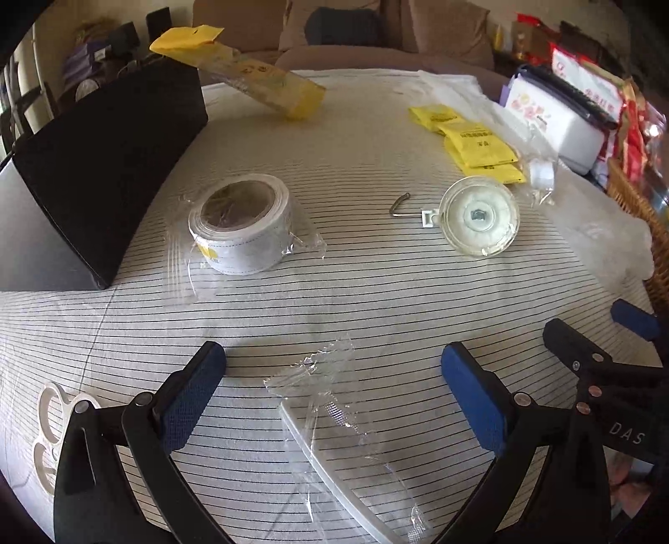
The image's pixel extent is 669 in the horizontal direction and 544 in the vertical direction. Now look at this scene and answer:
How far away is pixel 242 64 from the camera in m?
0.229

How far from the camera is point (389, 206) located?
186mm

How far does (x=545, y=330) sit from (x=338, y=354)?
0.425 ft

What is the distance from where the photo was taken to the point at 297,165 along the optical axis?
0.219 metres

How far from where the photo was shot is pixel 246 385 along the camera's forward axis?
112 millimetres

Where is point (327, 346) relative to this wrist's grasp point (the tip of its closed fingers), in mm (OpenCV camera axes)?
(-2, 4, -6)

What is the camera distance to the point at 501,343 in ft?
0.400

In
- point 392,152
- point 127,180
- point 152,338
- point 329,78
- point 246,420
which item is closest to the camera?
point 246,420

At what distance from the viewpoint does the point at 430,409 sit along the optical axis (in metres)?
0.105

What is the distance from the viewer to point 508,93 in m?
0.324

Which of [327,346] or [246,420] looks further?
[327,346]

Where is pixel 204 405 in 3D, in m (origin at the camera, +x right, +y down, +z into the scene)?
(-0.052, 0.055, 0.084)

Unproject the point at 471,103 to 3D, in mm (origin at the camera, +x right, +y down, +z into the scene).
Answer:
(220, -263, 303)

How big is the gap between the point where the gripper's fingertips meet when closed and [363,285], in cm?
3.5

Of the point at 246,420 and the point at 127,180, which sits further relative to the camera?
the point at 127,180

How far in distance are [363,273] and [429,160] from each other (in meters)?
0.154

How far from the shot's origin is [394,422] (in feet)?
0.335

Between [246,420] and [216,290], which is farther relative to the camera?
[216,290]

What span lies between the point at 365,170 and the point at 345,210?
5.8cm

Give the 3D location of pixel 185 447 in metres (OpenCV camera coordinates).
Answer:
(-0.072, 0.088, 0.090)

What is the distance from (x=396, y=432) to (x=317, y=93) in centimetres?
32.8

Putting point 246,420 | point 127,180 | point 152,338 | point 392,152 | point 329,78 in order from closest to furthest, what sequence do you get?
point 246,420
point 152,338
point 127,180
point 392,152
point 329,78

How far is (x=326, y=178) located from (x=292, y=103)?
0.123 m

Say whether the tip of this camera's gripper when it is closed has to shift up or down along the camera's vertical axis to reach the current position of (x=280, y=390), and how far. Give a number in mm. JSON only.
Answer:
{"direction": "down", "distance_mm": 22}

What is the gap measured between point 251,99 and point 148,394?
431mm

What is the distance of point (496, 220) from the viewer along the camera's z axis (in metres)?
0.148

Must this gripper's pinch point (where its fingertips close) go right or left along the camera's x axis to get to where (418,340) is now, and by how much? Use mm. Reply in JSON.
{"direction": "right", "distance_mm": 45}
